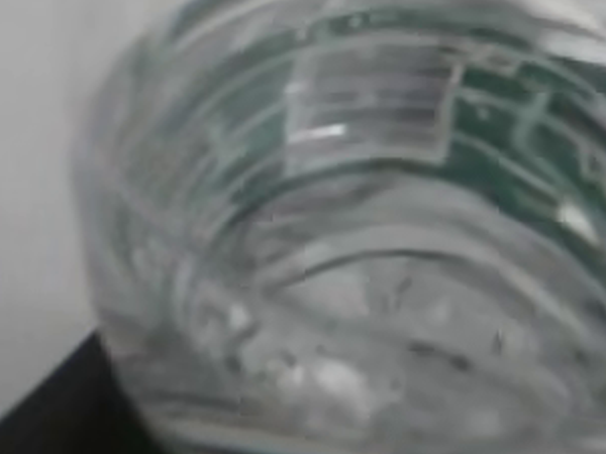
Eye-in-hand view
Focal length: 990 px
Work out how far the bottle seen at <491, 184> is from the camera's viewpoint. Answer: 19.0 centimeters.
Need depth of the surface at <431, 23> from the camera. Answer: 23.0 centimeters.
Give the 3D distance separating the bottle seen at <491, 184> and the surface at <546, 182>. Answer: 1.2 centimeters.
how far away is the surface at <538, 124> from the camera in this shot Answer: 20.4 centimeters.
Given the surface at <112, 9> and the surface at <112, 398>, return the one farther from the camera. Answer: The surface at <112, 9>.
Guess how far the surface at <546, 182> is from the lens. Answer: 19.2 centimeters.
